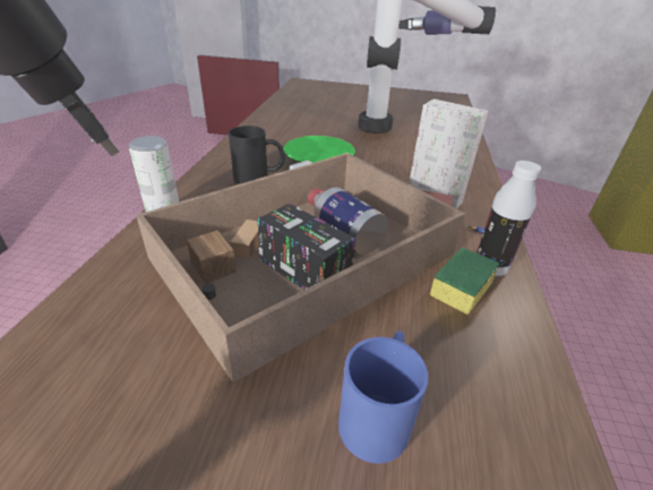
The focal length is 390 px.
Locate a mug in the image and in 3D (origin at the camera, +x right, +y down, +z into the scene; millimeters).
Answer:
(251, 153), at (-139, -171, 724)

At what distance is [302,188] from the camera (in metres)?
0.689

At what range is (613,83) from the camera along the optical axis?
2110 millimetres

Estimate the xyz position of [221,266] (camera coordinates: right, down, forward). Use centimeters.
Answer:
(-14.2, 2.9, 52.8)

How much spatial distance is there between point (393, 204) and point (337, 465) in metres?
0.428

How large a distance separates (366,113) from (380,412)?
88.2cm

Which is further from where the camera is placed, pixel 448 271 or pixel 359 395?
pixel 448 271

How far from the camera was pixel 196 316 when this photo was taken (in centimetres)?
44.5

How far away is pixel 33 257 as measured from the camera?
1691 millimetres

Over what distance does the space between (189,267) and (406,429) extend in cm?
36.6

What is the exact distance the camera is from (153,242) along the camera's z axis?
498 millimetres

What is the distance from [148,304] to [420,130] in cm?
51.1

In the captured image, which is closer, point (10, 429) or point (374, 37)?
point (10, 429)

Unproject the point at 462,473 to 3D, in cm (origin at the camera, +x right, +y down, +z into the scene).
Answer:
(12.1, 20.3, 35.0)

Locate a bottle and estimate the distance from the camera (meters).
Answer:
(350,217), 0.567 meters

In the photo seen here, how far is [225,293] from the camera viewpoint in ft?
1.692

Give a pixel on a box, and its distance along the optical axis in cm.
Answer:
(246, 240), 56.9 cm

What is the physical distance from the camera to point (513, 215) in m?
0.514

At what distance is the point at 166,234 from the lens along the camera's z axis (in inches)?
22.23

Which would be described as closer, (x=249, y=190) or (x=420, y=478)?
(x=420, y=478)
